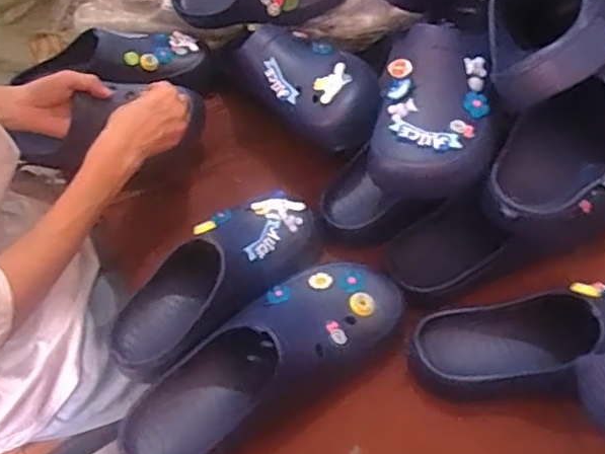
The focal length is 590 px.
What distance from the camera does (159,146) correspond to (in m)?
0.628

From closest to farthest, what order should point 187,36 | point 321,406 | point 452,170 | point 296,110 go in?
1. point 452,170
2. point 321,406
3. point 296,110
4. point 187,36

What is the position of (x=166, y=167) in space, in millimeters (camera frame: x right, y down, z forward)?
(-181, -80, 772)

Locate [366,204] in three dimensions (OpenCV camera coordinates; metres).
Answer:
(0.075, -0.028, 0.701)

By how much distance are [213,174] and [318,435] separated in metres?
0.354

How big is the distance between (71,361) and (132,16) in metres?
0.508

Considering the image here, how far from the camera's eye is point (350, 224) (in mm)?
683

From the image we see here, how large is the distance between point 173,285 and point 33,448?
1.082ft

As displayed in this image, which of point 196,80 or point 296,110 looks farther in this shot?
point 196,80

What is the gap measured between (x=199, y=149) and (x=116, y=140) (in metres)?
0.181

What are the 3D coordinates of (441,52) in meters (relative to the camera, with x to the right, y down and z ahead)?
(0.135, -0.171, 0.569)

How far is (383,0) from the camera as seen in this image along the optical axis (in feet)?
2.484

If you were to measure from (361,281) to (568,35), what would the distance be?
29.8 centimetres

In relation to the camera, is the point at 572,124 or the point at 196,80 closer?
the point at 572,124

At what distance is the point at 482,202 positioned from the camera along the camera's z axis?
22.72 inches

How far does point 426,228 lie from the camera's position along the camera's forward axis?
0.669 metres

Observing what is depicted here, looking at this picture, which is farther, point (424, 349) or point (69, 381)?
point (69, 381)

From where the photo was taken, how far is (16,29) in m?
1.668

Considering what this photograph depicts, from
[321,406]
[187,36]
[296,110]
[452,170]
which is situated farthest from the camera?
[187,36]

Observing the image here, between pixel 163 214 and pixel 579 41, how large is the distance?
0.536 m

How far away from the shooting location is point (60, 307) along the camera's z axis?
0.727m

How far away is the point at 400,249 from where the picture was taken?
67.2 cm

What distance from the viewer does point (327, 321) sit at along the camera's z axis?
1.906 feet
